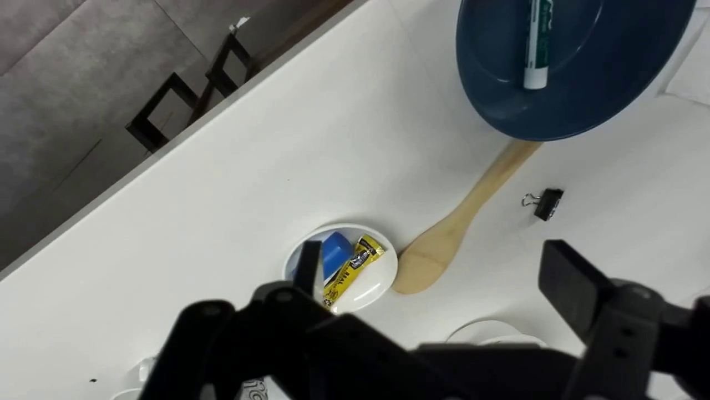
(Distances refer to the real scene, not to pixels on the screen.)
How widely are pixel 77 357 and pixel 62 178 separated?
94.2cm

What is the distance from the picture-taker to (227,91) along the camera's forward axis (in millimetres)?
406

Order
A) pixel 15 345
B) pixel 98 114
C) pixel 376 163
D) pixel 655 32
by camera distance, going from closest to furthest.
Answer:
pixel 655 32
pixel 376 163
pixel 15 345
pixel 98 114

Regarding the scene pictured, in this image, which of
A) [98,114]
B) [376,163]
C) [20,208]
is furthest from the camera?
[20,208]

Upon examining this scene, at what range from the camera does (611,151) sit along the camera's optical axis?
1.405 feet

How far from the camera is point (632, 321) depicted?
9.5 centimetres

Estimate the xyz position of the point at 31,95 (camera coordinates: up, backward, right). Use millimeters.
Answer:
(277, -1059, -848)

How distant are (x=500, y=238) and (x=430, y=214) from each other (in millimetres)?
98

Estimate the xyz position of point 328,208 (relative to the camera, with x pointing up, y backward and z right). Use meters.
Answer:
(-0.007, -0.408, -0.031)

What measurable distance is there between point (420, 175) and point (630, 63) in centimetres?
19.3

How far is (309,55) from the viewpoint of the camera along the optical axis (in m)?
0.327

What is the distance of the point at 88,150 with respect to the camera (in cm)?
115.8

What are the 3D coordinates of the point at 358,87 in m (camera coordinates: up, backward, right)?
(0.098, -0.348, 0.000)

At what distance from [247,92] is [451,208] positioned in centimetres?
23.5

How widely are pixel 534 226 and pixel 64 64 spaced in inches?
45.98

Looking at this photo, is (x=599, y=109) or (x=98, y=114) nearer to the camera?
(x=599, y=109)

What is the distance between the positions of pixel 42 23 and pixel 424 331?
3.703 ft

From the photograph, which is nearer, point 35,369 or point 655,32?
point 655,32

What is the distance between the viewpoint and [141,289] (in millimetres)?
425

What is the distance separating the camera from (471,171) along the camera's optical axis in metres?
0.413

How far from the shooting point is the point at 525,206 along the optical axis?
1.475 ft

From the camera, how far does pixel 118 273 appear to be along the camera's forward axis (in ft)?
1.343

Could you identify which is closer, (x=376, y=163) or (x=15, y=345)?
(x=376, y=163)
